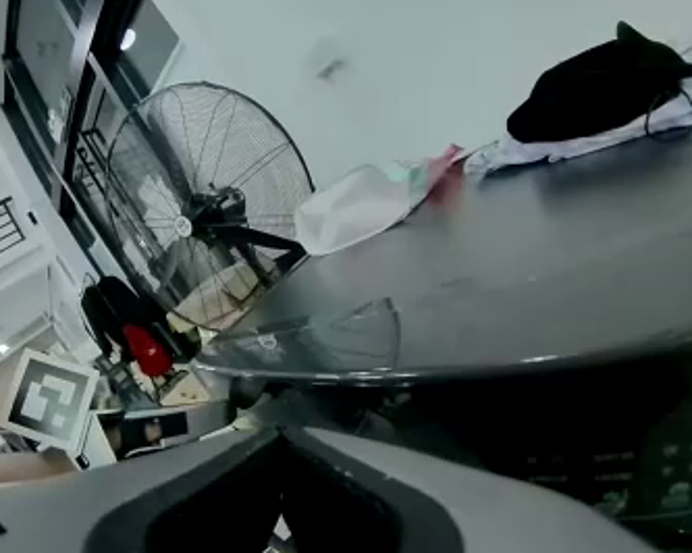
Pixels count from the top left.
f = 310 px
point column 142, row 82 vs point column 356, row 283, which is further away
Point column 142, row 82
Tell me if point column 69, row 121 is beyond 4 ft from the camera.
Yes
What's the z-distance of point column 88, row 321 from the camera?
About 8.5 ft
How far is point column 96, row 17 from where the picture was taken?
About 4.0 ft
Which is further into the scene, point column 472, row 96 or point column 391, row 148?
Point column 391, row 148
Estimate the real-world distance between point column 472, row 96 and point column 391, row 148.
About 0.8 ft
